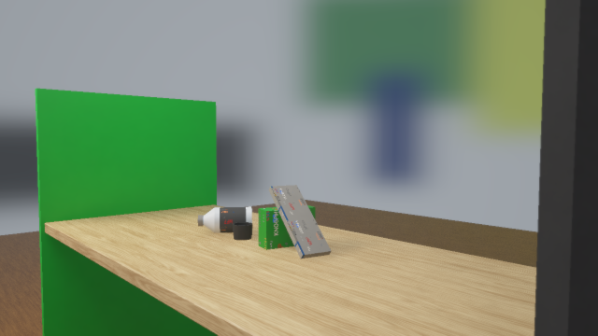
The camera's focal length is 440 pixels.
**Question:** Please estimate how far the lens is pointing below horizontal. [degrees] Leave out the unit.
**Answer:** 3

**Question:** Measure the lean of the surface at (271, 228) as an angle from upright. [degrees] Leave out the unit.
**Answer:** 0

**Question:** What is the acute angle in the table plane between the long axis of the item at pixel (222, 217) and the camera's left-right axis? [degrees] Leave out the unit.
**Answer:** 9

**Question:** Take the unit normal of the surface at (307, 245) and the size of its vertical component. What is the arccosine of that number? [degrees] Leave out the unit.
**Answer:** 40

